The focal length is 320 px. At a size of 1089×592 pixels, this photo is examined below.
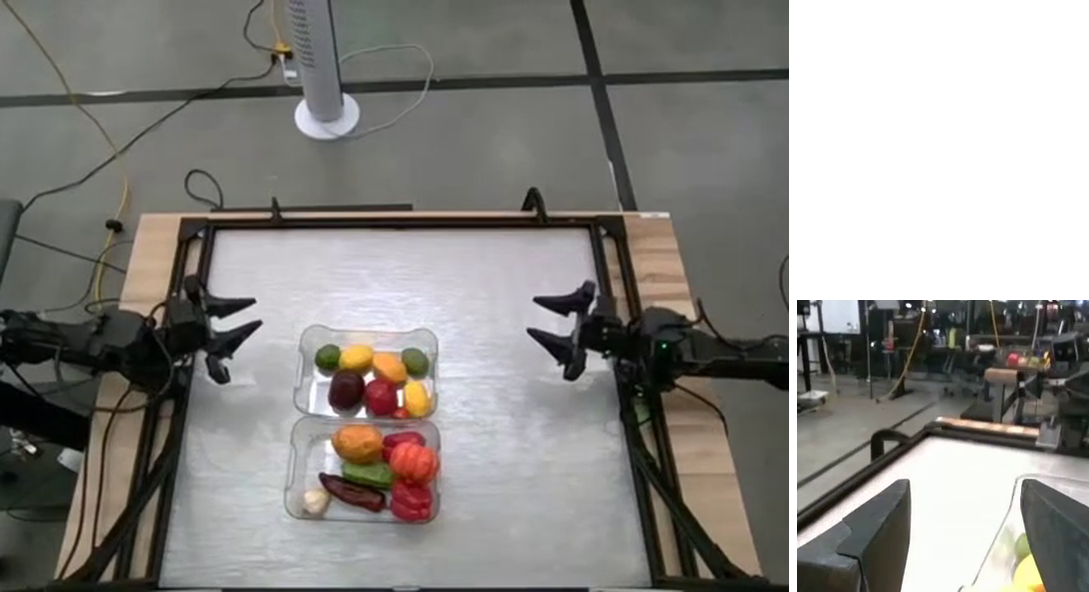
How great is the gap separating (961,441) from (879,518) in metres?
0.769

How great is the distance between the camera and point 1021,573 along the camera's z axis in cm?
35.2

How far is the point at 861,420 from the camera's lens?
3.845m

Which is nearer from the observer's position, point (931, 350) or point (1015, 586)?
point (1015, 586)

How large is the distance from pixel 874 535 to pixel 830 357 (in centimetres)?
593.0

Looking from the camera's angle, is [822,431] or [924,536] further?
[822,431]

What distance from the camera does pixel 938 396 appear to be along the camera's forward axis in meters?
5.067

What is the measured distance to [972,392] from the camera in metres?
5.163

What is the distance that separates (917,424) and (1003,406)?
1523 millimetres

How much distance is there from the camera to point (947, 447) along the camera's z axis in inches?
31.29

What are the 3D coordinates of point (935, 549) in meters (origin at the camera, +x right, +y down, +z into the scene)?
(-0.010, 0.142, 0.446)

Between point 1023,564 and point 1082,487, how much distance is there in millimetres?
320

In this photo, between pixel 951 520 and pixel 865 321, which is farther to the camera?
pixel 865 321

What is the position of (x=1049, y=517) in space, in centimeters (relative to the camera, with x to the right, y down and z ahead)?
(2.8, 1.9, 8.5)

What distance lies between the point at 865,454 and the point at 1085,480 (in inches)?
96.07

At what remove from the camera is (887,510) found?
0.080 metres

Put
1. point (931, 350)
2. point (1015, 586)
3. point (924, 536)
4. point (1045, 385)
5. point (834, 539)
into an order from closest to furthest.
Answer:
point (834, 539) < point (1015, 586) < point (924, 536) < point (1045, 385) < point (931, 350)

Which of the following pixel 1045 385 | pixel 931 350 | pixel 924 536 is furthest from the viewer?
pixel 931 350

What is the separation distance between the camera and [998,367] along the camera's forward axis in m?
2.252

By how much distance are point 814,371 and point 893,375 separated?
1474 millimetres

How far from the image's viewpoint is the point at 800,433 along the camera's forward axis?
335.1 cm

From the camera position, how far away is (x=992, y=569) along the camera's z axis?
0.411m

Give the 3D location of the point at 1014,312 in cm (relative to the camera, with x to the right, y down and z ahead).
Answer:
(98.5, -184.1, 441.6)
